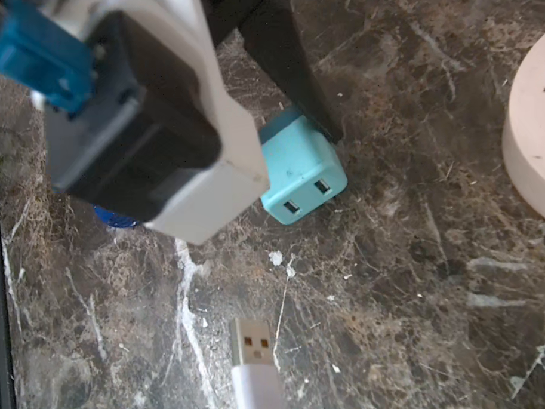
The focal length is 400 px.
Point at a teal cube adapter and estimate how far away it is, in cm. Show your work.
Position in the image: (308, 177)
Opposite edges: (265, 127), (318, 207)
Apparent size = √((318 - 265)² + (207 - 127)²) = 96 px
True size ≈ 4.7 cm
Depth = focal length × true size / apparent size = 400 × 4.7 / 96 = 19.6 cm
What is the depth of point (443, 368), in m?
0.184
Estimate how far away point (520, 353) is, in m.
0.174
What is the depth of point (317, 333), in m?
0.213
